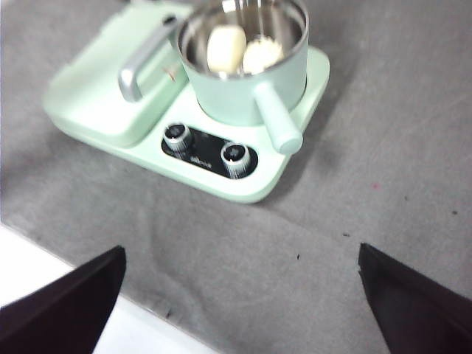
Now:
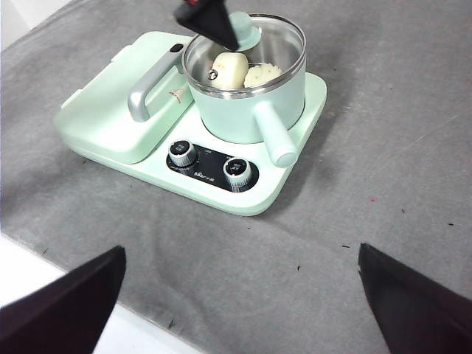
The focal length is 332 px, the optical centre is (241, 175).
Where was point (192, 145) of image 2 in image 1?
[188, 129]
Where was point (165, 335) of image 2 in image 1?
[164, 325]
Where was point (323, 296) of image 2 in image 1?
[323, 285]
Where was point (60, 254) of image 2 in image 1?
[55, 240]
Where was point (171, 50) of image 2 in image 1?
[163, 21]
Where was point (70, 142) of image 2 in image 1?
[60, 124]
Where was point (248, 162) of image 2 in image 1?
[247, 148]
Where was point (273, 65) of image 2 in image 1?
[273, 39]
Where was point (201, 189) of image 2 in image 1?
[198, 175]
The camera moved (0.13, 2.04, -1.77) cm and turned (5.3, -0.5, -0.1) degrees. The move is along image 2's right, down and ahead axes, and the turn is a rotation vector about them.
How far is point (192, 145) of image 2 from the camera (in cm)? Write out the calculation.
Same point in image 1: (188, 129)
Lens distortion: small
Corrected for the turn = (188, 129) rotated by (-5.3, 0.5, 0.1) degrees = (191, 160)
Disparity in y = 160 − 145 = 15 px
Pixels from centre = 160 − 175 = -15 px
Depth = (focal length × move down − pixels from centre × move ahead) ÷ disparity = (332 × 2.04 − (-15) × (-1.77)) ÷ 15 = (677.28 − 26.55) ÷ 15 = 650.73 ÷ 15 = 43.4 cm
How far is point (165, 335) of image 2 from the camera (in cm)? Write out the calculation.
Same point in image 1: (164, 325)
Lens distortion: small
Corrected for the turn = (164, 325) rotated by (-5.3, 0.5, 0.1) degrees = (163, 363)
Disparity in y = 363 − 335 = 28 px
Pixels from centre = 363 − 175 = 188 px
Depth = (focal length × move down − pixels from centre × move ahead) ÷ disparity = (332 × 2.04 − 188 × (-1.77)) ÷ 28 = (677.28 − (-332.76)) ÷ 28 = 1010.04 ÷ 28 = 36.1 cm
